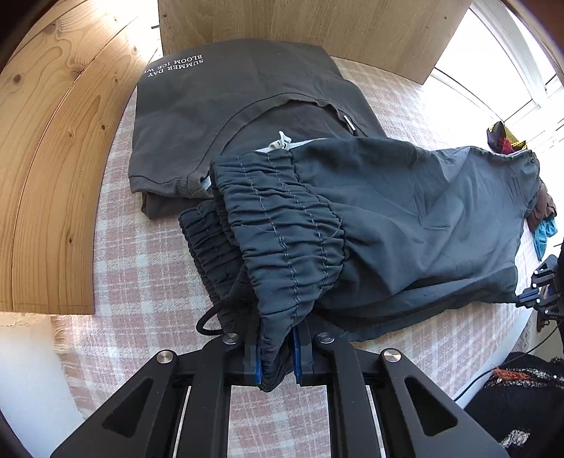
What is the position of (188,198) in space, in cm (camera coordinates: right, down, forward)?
(-7.5, -3.4, 16.8)

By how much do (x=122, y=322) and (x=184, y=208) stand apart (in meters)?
0.123

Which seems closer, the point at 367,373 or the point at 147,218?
the point at 367,373

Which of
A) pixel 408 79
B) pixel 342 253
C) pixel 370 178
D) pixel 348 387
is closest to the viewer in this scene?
pixel 348 387

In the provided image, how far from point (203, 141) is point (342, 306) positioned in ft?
0.585

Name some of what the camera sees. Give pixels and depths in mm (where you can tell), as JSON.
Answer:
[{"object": "gathered waistband", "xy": [282, 229], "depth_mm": 101}, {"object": "wooden boards", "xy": [53, 158]}, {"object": "folded dark T-shirt", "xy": [229, 102], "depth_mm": 186}, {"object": "pink checked cover", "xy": [140, 267], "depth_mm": 166}]

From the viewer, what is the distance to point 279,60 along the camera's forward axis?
210 millimetres

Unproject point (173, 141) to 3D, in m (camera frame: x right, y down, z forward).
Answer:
(-0.098, -0.092, 0.172)

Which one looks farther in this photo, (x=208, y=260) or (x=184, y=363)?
(x=208, y=260)

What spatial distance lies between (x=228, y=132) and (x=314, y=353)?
190mm

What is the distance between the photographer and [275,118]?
0.192 m

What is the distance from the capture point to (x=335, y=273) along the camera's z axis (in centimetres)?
10.8

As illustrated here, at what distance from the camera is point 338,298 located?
0.427 feet

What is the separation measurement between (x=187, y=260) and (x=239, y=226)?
0.330 ft

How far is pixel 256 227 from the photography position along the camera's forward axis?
99mm

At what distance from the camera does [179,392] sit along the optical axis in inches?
2.30

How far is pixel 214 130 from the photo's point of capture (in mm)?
180

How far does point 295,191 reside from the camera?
0.390 ft
